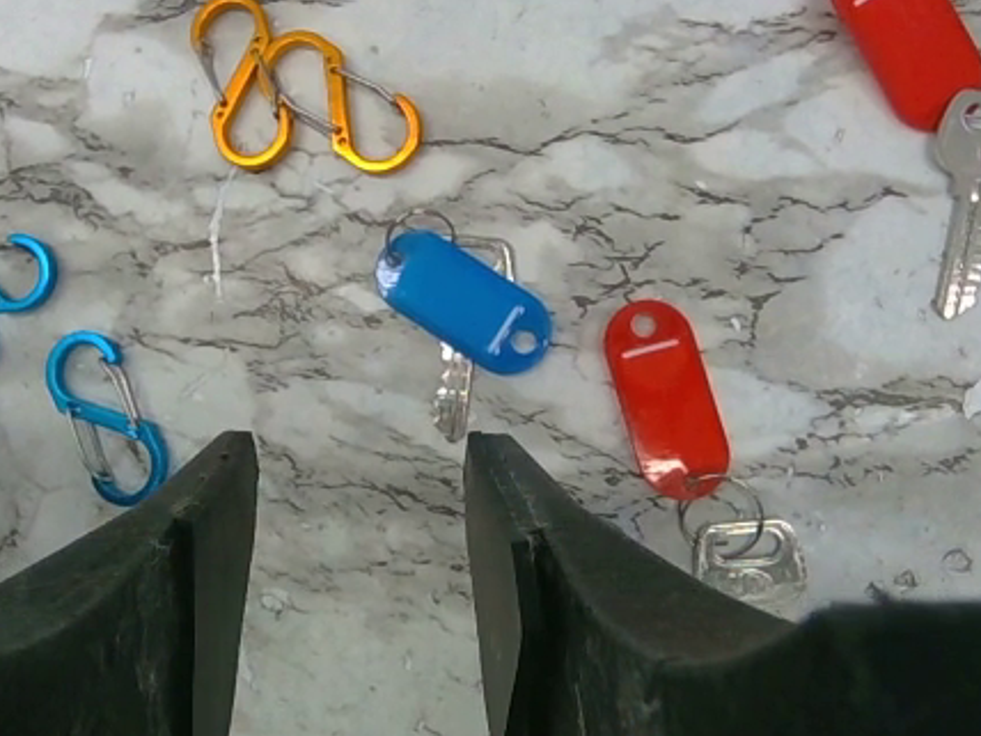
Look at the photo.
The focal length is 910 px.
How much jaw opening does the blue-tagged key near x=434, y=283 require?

21 mm

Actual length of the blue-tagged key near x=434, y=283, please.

49 mm

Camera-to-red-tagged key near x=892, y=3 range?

206 mm

